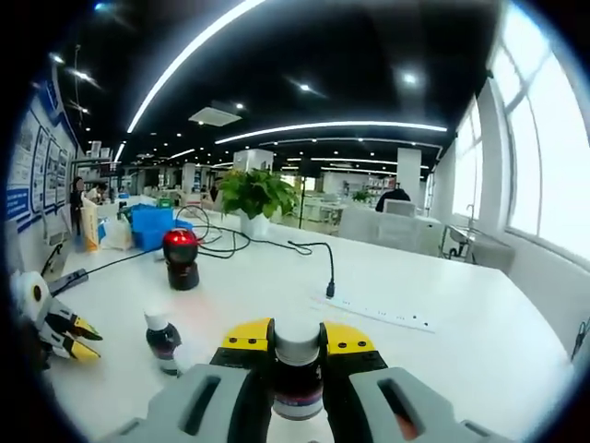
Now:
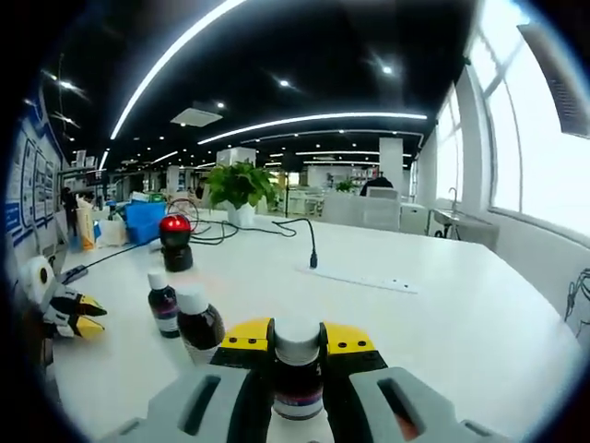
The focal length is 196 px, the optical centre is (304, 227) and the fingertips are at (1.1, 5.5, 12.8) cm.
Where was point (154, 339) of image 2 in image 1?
[152, 373]
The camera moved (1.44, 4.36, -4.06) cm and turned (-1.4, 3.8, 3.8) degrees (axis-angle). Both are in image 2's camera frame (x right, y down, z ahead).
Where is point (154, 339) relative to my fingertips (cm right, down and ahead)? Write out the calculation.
In image 1: (152, 373)
Lens distortion: too large to triangulate
Depth by eye ~ 18.4 cm
Right of the camera ~ -21.7 cm
Down from the camera ~ 16.2 cm
Offset = (right, down, depth) - fingertips = (-21.7, 16.2, 18.4) - (1.1, 5.5, 12.8) = (-22.8, 10.7, 5.6) cm
Between the fingers? no
